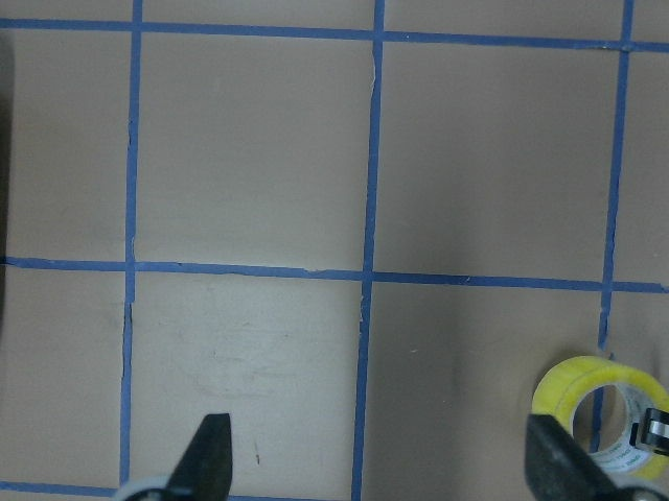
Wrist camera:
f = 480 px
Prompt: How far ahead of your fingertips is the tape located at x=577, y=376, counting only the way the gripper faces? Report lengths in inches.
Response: 10.8 inches or so.

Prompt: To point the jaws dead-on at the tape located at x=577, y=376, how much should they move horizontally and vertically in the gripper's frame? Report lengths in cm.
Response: Move the gripper 20.4 centimeters right and 8.6 centimeters down.

